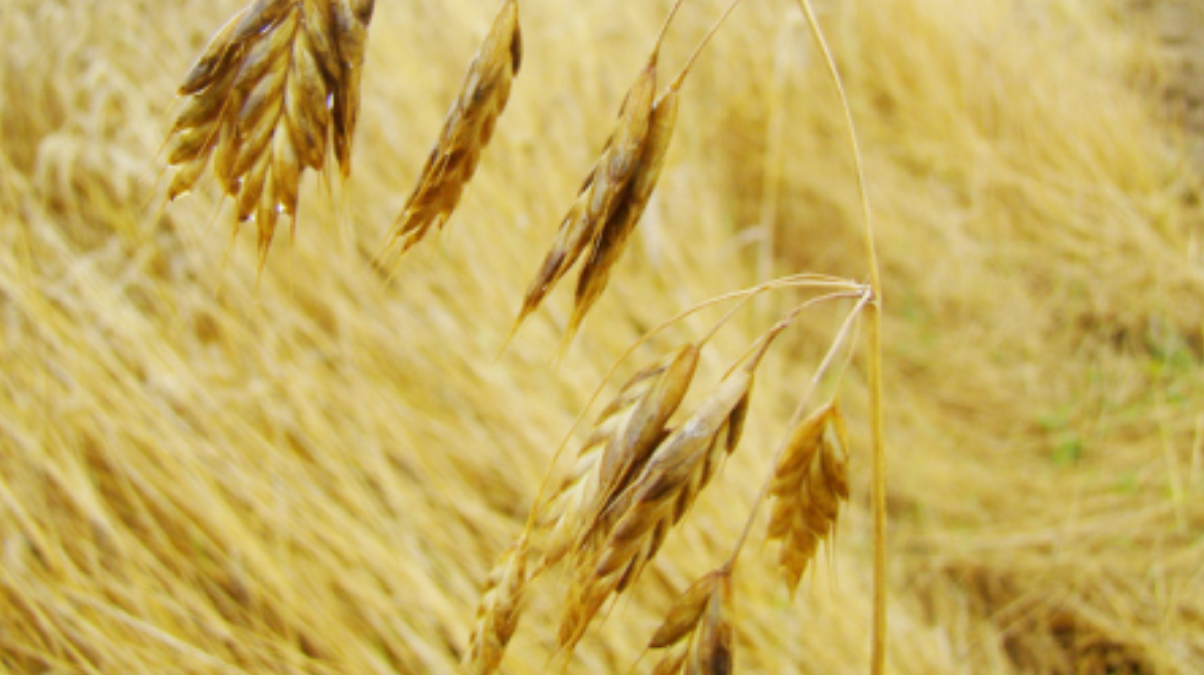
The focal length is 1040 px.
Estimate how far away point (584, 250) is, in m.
0.074
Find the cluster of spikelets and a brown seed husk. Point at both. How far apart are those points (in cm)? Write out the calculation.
Cluster of spikelets: pixel (291, 55), depth ≈ 6.8 cm
Brown seed husk: pixel (597, 191), depth ≈ 7.2 cm
Difference in the image plane ≈ 2.2 cm
Depth difference = 7.2 - 6.8 = 0.4 cm
Total distance = sqrt(difference in the image plane^2 + depth difference^2) = sqrt(2.2^2 + 0.4^2) = 2.2 cm
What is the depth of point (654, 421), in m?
0.073
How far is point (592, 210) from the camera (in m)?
0.072
